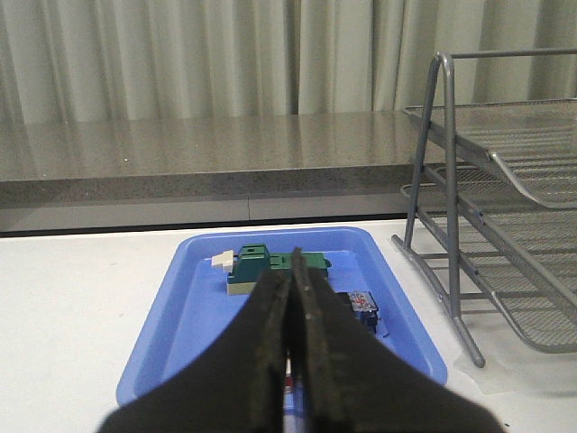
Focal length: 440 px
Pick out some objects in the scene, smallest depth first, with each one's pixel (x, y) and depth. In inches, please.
1. blue tray: [192, 306]; 19.9 in
2. green toy object: [243, 269]; 20.3 in
3. beige curtain: [60, 60]; 45.2 in

